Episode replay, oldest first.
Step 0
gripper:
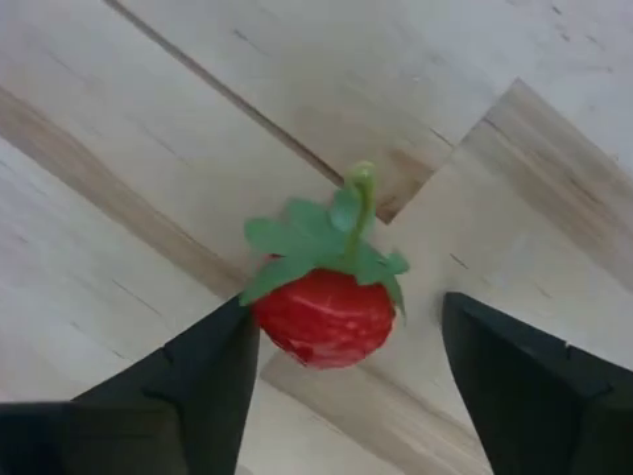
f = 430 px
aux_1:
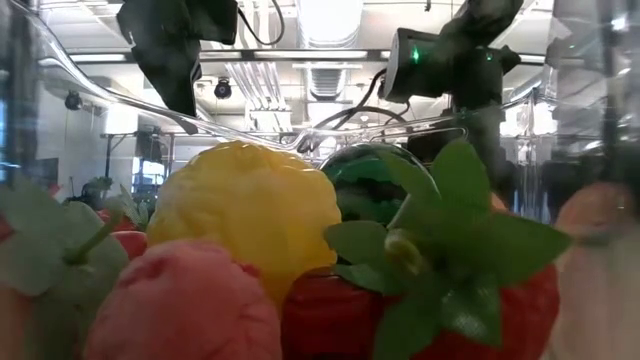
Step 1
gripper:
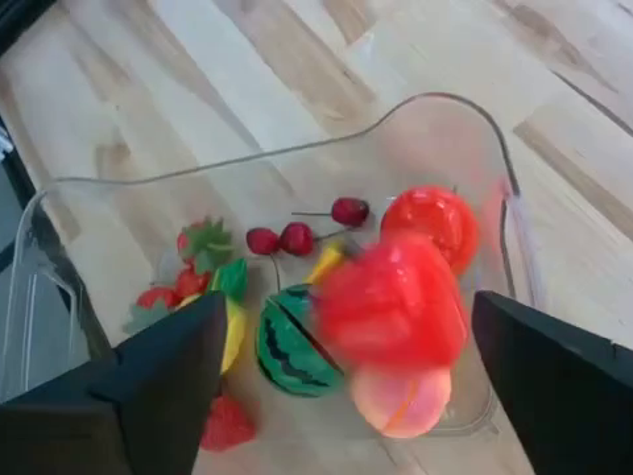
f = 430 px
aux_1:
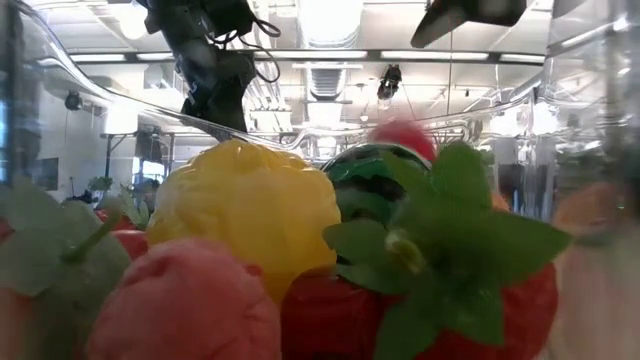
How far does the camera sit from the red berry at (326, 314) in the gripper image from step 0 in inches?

Close to 3.7 inches.

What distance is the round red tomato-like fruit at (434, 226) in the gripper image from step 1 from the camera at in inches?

9.0 inches from the camera.

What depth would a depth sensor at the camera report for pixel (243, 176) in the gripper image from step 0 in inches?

I'd estimate 4.2 inches.

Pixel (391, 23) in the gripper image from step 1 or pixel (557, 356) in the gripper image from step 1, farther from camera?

Pixel (391, 23) in the gripper image from step 1, I'd say.

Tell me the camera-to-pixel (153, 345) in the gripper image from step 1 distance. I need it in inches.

That's 2.9 inches.

